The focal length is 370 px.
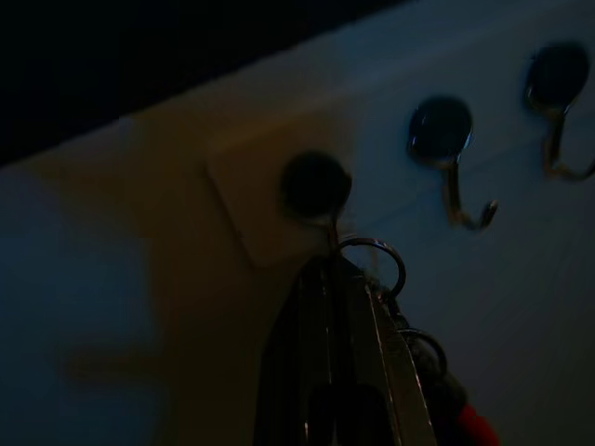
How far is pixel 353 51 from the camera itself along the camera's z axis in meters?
0.104

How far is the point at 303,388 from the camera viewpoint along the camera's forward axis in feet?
0.216

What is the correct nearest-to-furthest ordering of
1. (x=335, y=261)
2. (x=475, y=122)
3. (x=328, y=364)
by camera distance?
(x=328, y=364), (x=335, y=261), (x=475, y=122)

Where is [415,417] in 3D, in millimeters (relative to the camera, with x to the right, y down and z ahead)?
(19, 32, 62)

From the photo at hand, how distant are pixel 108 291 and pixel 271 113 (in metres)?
0.069

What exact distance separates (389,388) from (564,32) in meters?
0.120

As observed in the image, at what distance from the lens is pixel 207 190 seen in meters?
0.104

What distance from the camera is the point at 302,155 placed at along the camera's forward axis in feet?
0.350

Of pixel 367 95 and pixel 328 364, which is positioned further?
pixel 367 95

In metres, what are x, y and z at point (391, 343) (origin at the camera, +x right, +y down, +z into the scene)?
(0.018, 0.023, 0.074)

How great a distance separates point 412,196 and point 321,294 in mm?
51

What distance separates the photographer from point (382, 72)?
10.7 centimetres

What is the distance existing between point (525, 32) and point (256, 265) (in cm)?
10.7

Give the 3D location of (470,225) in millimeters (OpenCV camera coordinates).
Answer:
(57, 0, 124)

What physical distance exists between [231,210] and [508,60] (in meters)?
0.095

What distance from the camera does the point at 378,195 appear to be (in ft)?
0.380

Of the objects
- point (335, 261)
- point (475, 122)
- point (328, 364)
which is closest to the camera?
point (328, 364)

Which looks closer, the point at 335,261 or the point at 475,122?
the point at 335,261

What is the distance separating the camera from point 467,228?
4.90 inches

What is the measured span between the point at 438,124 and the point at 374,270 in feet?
0.161

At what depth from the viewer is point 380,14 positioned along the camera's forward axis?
0.104m

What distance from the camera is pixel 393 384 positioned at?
67 mm
